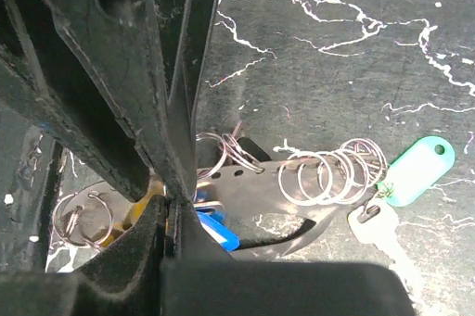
Operator: Looking at this picture, how long is the green tag?
A. 3.5 centimetres B. 7.0 centimetres C. 4.9 centimetres
Robot: C
Operator: Could a parallel gripper set to 1 centimetre close around the green tag?
A. No B. Yes
Robot: A
Operator: What's the distance to the green tag from the camera position?
A. 13.9 centimetres B. 8.4 centimetres C. 22.8 centimetres
Robot: C
